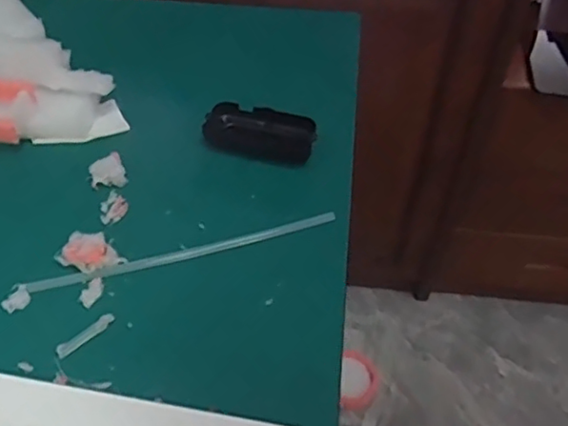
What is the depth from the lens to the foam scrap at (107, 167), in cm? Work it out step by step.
Edge pixels: (88, 171), (126, 171)
Actual size across the view ≈ 3.6 cm
Size in the image = 126 - 88 = 38 px
Focal length ≈ 610 px
Depth = focal length × actual size / size in the image = 610 × 3.6 / 38 = 57.8 cm
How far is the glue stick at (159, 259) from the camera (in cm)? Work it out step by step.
Edge pixels: (28, 291), (336, 218)
Actual size across the view ≈ 27.4 cm
Size in the image = √((336 - 28)² + (291 - 218)²) = 317 px
Depth = focal length × actual size / size in the image = 610 × 27.4 / 317 = 52.7 cm
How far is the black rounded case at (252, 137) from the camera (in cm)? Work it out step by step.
Edge pixels: (203, 121), (312, 146)
Actual size across the view ≈ 11.4 cm
Size in the image = √((312 - 203)² + (146 - 121)²) = 112 px
Depth = focal length × actual size / size in the image = 610 × 11.4 / 112 = 62.1 cm
